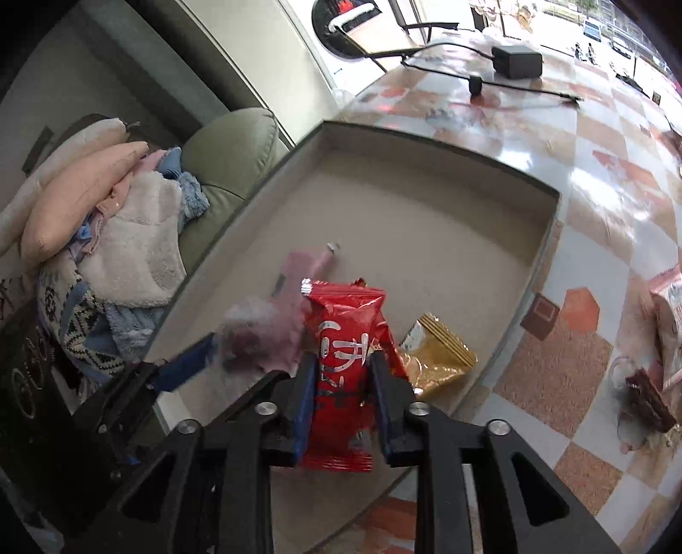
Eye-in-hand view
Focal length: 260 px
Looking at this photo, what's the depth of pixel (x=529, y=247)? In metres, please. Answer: about 0.135 metres
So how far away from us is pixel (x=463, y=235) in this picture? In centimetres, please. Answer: about 15.6 centimetres
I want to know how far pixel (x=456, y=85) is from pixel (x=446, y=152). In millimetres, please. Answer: about 175 millimetres
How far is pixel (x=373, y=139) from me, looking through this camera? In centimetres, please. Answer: about 18.9 centimetres
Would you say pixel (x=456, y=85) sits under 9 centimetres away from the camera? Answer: no
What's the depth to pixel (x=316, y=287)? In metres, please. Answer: about 0.126 metres
